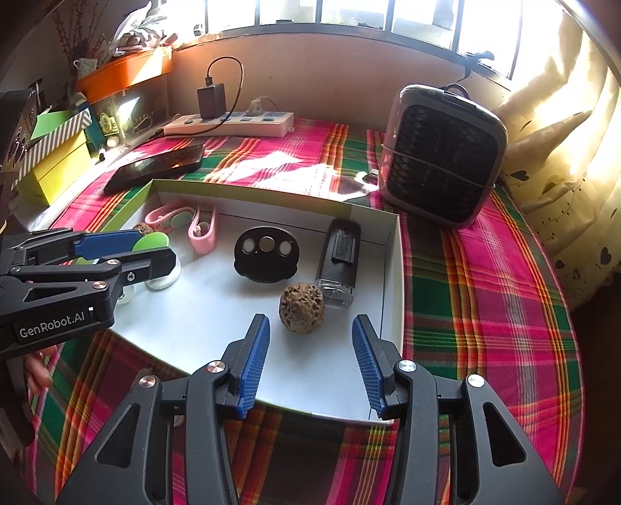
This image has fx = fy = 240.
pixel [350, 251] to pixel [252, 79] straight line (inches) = 19
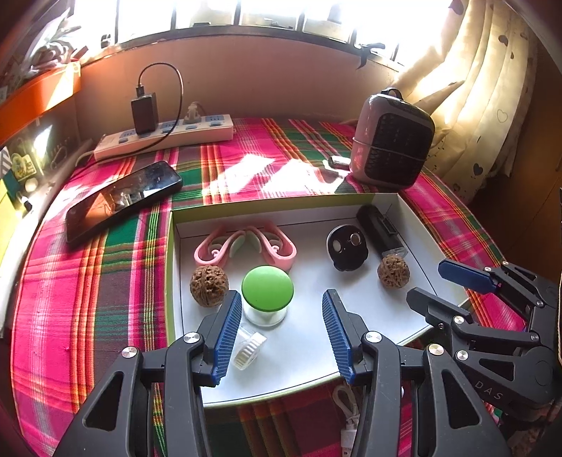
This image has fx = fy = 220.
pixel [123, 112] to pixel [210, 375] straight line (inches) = 22
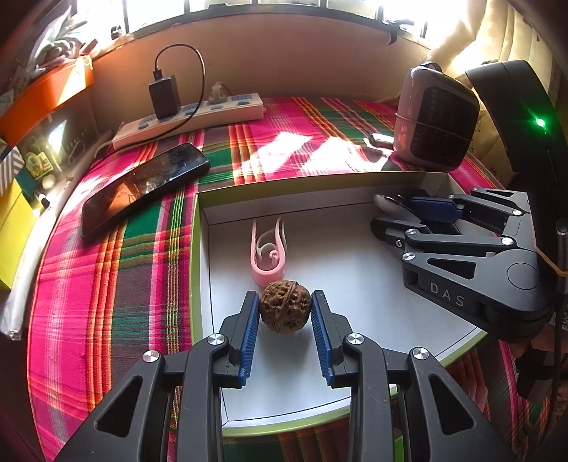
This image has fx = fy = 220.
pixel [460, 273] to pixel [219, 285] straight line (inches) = 5
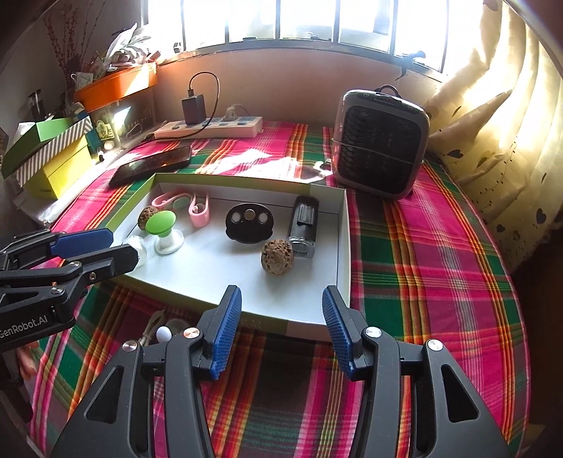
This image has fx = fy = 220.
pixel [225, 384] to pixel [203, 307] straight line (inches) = 2
